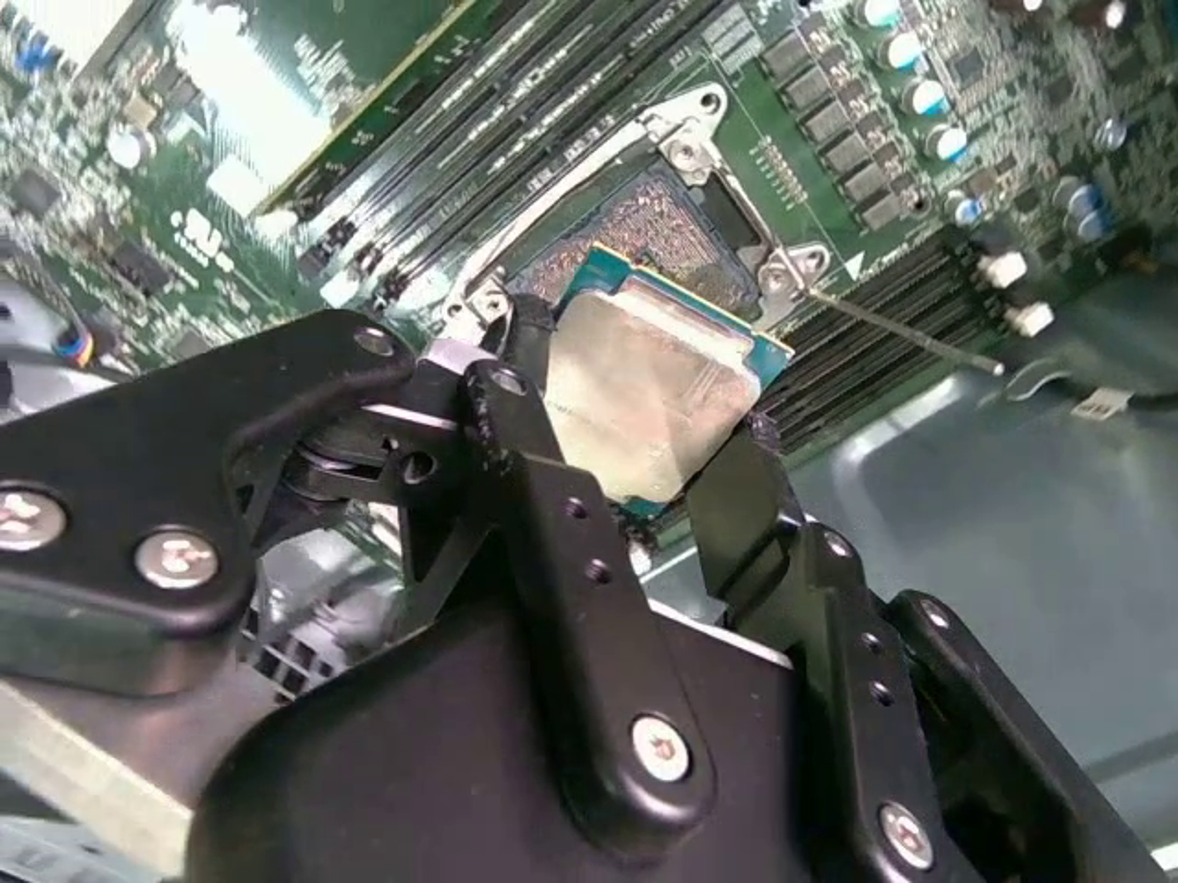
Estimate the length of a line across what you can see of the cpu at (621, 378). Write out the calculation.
Real size ~ 4.1 cm
Endpoints: (551, 339), (727, 437)
Size in the image = sqrt((727 - 551)**2 + (437 - 339)**2) = 201 px
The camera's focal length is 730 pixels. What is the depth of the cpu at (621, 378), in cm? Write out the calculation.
Depth = focal length * real size / size in the image = 730 * 4.1 / 201 = 14.9 cm
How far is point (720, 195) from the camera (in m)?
0.206
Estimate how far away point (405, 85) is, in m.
0.168
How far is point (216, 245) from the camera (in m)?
0.213
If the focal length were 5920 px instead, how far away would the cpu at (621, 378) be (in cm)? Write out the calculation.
Depth = focal length * real size / size in the image = 5920 * 4.1 / 201 = 120.8 cm
